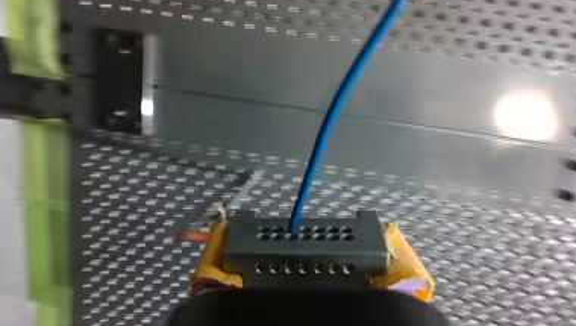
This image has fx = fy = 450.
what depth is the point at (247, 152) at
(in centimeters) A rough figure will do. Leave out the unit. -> 46
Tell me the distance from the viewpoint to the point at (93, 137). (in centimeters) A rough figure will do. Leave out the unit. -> 48
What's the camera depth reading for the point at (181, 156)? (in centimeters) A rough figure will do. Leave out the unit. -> 47
